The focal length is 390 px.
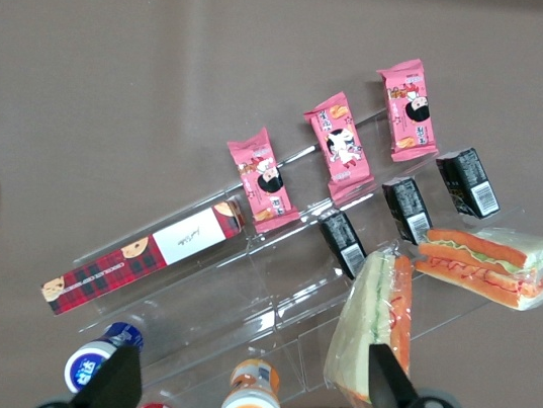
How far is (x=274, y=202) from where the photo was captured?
0.48 meters

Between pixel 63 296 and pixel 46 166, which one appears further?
pixel 46 166

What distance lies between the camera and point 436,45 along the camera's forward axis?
540 mm

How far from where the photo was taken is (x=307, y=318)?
21.43 inches

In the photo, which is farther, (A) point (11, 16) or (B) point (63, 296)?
(A) point (11, 16)

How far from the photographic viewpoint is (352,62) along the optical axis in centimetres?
54.2

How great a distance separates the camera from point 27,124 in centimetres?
55.3

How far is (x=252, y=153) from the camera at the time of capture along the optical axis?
0.48 m

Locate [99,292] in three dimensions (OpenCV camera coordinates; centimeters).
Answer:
(-19.6, 10.0, 44.5)

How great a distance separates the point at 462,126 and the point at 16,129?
0.63 metres

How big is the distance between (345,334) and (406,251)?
127 mm

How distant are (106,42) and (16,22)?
0.13 meters

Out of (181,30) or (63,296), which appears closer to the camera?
(63,296)

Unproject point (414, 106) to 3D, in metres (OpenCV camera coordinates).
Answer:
(0.176, -0.120, 0.477)

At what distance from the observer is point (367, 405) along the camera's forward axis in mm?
296

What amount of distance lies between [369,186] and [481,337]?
10.86 inches

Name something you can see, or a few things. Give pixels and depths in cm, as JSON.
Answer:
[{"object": "sandwich", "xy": [490, 264], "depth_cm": 31.9}]

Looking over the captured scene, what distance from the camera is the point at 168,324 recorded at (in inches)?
21.47
